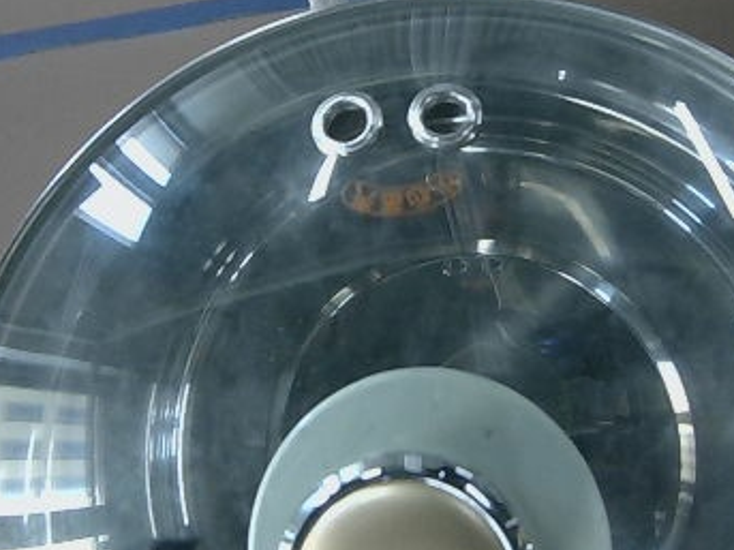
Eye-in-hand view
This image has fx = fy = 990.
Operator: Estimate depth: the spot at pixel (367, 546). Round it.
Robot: about 16 centimetres
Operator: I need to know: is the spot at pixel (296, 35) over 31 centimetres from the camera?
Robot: nope
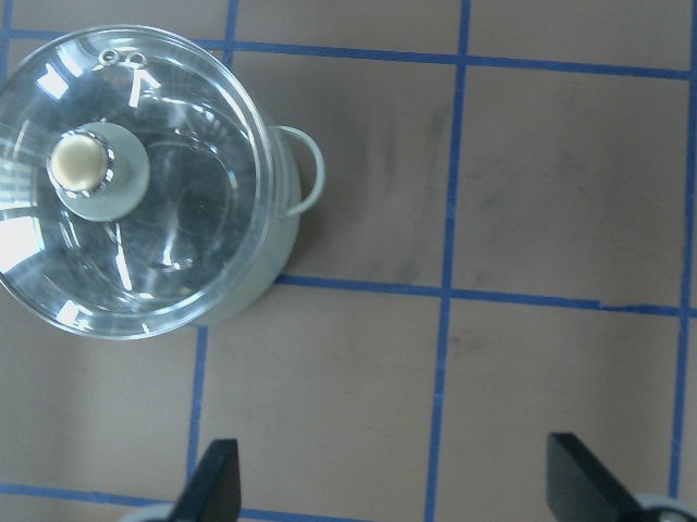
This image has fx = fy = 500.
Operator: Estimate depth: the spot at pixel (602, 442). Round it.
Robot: about 50 centimetres
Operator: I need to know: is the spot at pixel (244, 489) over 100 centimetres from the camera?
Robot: nope
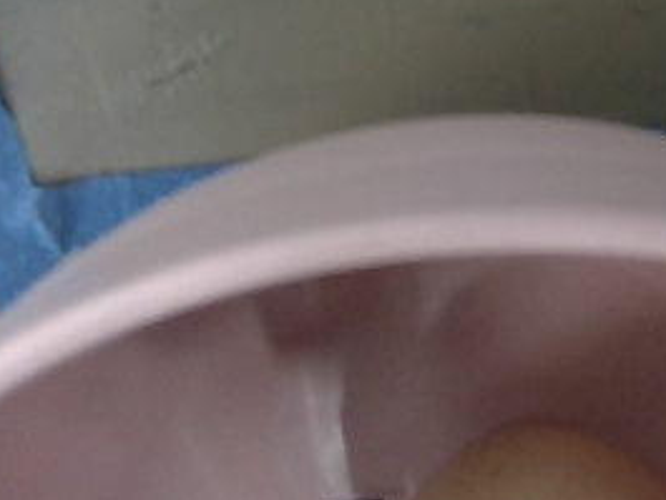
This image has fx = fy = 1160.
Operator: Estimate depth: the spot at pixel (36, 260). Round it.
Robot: about 15 centimetres
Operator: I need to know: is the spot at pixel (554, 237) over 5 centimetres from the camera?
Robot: yep
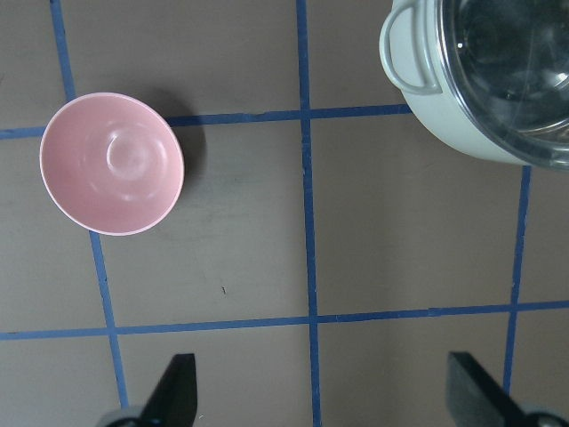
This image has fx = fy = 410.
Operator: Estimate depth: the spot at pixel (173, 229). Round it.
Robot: about 46 centimetres
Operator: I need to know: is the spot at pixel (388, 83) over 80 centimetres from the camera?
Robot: nope
